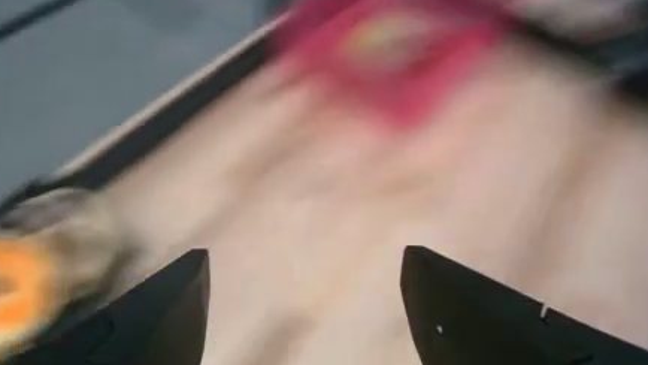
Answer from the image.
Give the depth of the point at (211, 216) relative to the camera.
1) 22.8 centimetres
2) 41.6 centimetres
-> 2
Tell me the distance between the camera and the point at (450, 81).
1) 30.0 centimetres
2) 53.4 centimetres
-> 2
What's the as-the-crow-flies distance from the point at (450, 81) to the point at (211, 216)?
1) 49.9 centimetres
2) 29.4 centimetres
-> 2
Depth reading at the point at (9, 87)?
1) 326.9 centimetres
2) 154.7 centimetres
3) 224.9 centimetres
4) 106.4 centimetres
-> 2
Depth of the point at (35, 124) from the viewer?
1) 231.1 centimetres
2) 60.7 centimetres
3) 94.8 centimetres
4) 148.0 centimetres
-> 4
